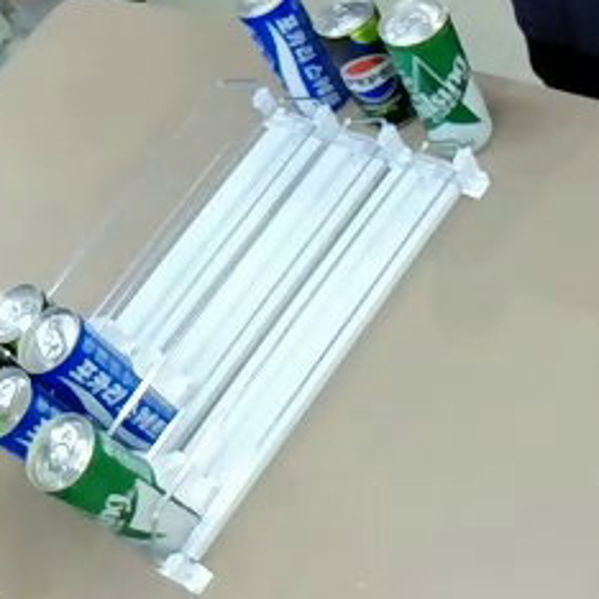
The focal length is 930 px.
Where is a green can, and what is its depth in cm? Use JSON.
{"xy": [421, 39], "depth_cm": 63.4}
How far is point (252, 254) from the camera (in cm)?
76.1
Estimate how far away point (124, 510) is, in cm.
58.1
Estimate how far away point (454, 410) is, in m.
0.63
